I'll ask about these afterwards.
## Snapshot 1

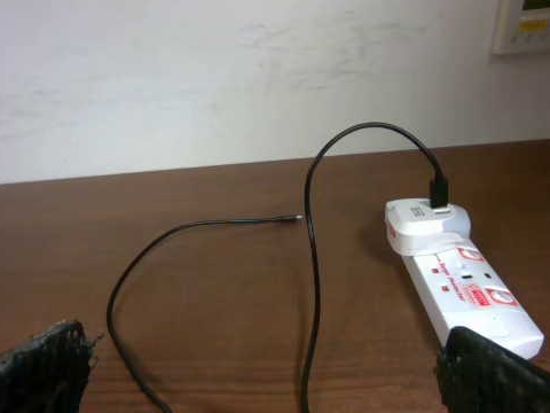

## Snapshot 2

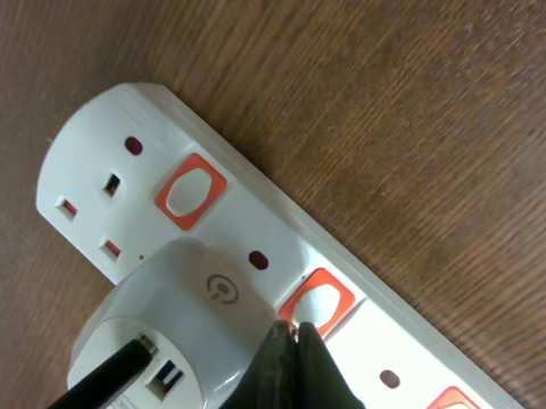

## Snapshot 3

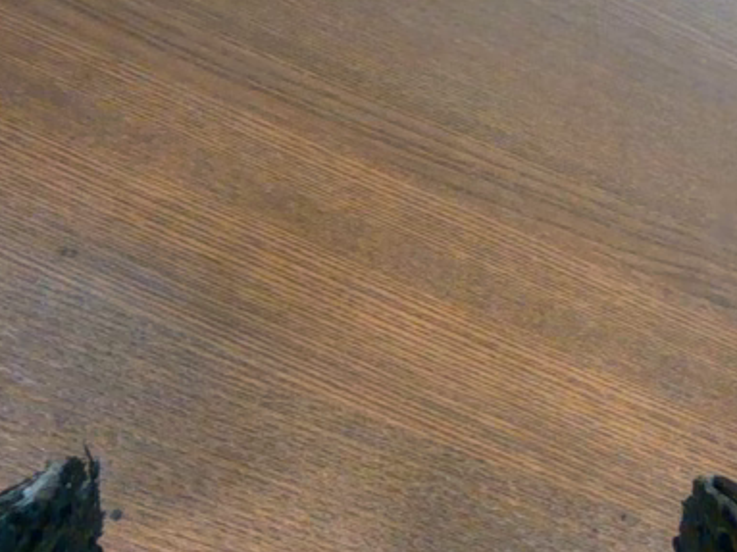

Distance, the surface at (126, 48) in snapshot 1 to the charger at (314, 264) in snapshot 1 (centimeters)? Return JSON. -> {"answer_cm": 41}
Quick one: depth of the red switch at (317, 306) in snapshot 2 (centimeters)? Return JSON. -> {"answer_cm": 12}
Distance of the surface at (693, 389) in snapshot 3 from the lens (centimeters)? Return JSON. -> {"answer_cm": 23}
